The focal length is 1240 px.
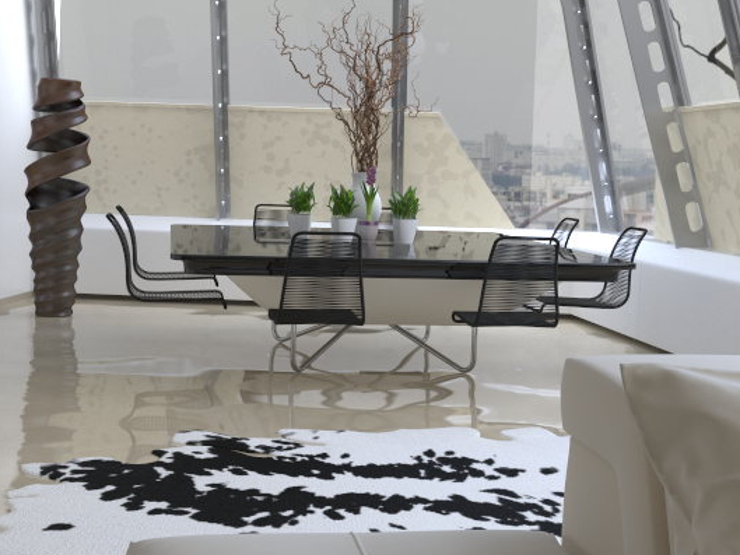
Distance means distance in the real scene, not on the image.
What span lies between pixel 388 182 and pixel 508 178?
106 cm

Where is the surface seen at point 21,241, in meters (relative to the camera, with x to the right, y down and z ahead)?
(-2.95, -0.31, 10.58)

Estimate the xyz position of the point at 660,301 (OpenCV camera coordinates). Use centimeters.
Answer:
(200, 16, 851)

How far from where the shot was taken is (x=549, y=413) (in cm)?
641

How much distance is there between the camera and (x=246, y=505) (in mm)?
4489

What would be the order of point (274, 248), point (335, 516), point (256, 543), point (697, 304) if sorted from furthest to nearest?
point (697, 304) > point (274, 248) > point (335, 516) > point (256, 543)

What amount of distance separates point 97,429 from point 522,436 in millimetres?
1939

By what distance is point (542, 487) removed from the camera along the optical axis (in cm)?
486

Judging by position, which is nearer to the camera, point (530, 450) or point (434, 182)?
point (530, 450)

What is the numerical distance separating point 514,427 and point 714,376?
4018 mm

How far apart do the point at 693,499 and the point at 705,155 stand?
692 cm

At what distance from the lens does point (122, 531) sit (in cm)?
413

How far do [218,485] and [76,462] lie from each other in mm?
678

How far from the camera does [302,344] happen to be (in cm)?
855

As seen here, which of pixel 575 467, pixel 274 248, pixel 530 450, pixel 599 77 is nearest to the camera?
pixel 575 467

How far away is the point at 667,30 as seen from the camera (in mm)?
8669

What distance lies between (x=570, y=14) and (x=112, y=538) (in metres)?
7.15

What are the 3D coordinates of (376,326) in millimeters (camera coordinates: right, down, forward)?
(55, 376, 9641)

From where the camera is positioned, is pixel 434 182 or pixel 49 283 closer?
pixel 49 283

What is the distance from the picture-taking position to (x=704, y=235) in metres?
8.92

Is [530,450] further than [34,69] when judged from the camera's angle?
No

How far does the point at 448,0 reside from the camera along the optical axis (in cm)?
1031

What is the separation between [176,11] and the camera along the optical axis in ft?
34.6
